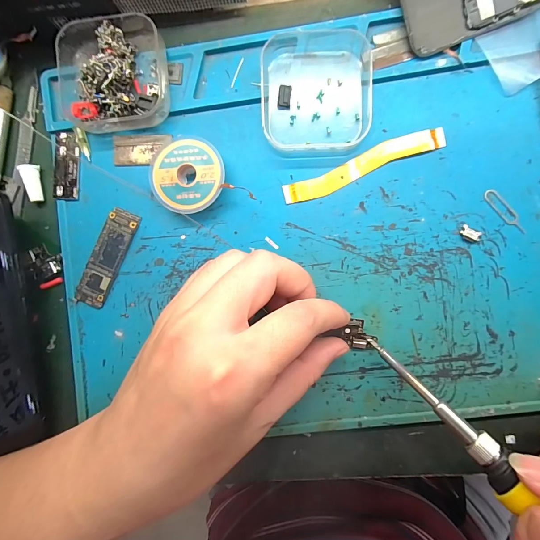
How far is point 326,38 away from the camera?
6.70 inches

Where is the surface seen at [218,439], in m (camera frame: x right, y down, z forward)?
(-0.020, 0.067, 0.118)

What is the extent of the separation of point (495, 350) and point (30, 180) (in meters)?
0.31

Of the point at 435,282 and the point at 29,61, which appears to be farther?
the point at 29,61

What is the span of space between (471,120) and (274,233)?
13.8 centimetres

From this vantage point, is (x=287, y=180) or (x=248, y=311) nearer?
(x=248, y=311)

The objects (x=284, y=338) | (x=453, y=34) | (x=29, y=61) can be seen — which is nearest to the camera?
(x=284, y=338)

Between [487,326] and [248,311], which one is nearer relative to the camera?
[248,311]

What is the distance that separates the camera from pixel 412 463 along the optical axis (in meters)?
0.17

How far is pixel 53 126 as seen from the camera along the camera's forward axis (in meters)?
0.19

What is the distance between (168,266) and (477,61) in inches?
8.87

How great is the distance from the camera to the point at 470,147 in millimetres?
167

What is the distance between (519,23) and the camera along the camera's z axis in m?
0.16

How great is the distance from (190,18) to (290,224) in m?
0.15

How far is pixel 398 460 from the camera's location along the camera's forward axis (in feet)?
0.57

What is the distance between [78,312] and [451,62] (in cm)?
27.8

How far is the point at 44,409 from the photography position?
0.630ft

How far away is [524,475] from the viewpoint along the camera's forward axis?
11.3 centimetres

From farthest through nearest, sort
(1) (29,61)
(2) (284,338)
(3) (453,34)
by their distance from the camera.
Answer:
(1) (29,61) > (3) (453,34) > (2) (284,338)

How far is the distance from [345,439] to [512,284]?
5.45 inches

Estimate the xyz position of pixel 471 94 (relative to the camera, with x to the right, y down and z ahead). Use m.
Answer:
(0.123, -0.106, 0.166)

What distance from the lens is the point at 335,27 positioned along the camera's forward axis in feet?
0.56

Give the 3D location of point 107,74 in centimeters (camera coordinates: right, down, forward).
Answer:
(-9.2, -11.2, 16.5)
